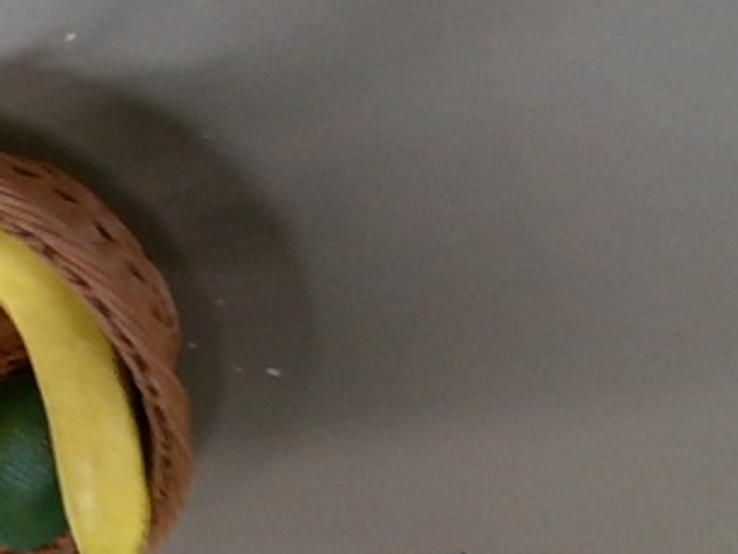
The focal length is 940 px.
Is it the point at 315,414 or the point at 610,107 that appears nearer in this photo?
the point at 610,107

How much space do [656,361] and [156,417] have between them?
7.70 inches

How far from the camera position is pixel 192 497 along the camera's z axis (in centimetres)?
47.7

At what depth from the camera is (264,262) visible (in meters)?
0.395

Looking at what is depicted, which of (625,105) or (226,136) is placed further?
(226,136)

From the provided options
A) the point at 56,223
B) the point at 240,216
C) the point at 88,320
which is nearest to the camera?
the point at 56,223

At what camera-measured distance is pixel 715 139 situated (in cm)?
33.8

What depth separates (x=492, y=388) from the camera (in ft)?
1.340

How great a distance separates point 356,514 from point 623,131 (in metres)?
0.225

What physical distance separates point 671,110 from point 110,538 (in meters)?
0.261

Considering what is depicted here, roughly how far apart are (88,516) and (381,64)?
0.208 meters

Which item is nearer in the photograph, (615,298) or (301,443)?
(615,298)

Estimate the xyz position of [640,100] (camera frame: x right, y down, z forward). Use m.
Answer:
(0.090, -0.060, 0.334)

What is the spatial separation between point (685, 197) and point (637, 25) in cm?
6.6

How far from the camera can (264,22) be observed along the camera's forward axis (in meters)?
0.340

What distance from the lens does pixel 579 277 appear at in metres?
0.374

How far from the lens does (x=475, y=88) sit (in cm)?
34.1

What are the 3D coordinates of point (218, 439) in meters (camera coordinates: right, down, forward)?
(-0.073, 0.079, 0.454)

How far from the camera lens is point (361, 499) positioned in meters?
0.456

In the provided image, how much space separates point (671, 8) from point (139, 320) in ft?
0.694

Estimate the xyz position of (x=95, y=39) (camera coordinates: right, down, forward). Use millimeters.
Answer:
(-107, -94, 354)

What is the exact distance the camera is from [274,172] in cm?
37.2

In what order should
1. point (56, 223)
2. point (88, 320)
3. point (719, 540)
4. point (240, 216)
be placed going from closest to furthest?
point (56, 223), point (88, 320), point (240, 216), point (719, 540)
